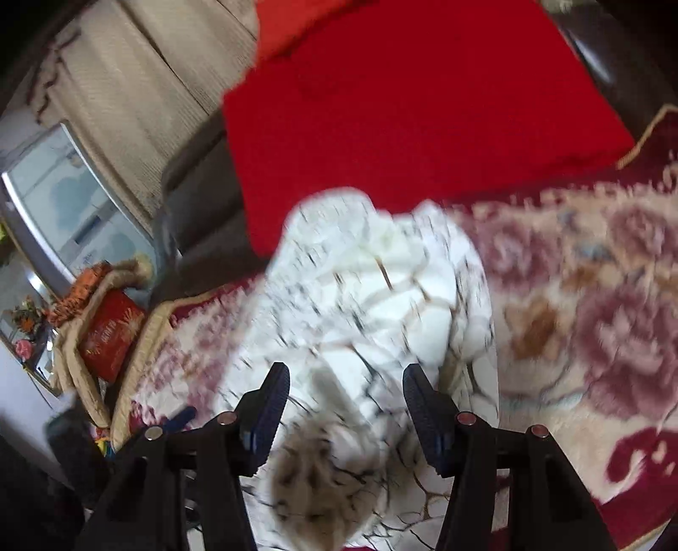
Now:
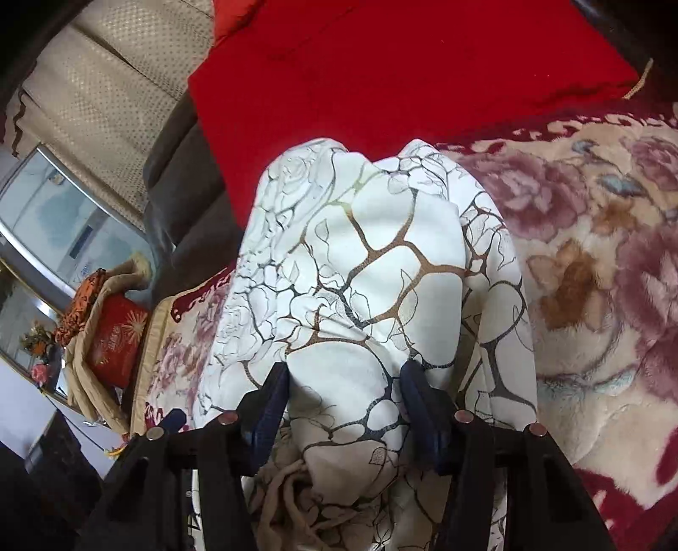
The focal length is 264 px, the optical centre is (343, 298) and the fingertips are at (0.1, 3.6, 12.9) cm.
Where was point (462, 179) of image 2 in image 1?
[461, 243]
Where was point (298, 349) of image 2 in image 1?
[317, 356]
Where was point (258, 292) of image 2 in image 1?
[285, 309]
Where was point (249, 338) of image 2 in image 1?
[275, 345]
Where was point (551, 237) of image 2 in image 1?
[526, 293]
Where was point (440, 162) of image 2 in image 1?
[446, 226]
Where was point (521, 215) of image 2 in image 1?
[505, 275]
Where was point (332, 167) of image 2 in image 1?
[362, 219]
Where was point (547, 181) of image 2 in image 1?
[531, 246]
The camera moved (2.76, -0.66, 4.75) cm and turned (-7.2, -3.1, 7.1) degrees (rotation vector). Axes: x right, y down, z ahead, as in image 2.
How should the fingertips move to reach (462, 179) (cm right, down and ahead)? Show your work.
Match in image 1: (461, 243)
Lens distortion: too large to triangulate
Depth by eye: about 14.7 cm
Right of the camera: about 7.8 cm
Down from the camera: about -7.8 cm
From the fingertips = (right, down, depth) - fingertips = (7.8, -7.8, 14.7) - (0.1, 3.6, 12.9) = (7.7, -11.4, 1.8) cm
Between the fingers? no
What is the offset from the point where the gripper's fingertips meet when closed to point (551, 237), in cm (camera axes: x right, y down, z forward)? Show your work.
Match in image 1: (526, 293)
Lens distortion: too large to triangulate
Depth by eye: about 13.6 cm
Right of the camera: about 14.4 cm
Down from the camera: about -4.2 cm
From the fingertips = (right, down, depth) - fingertips = (14.4, -4.2, 13.6) - (0.1, 3.6, 12.9) = (14.3, -7.8, 0.7) cm
Between the fingers? no
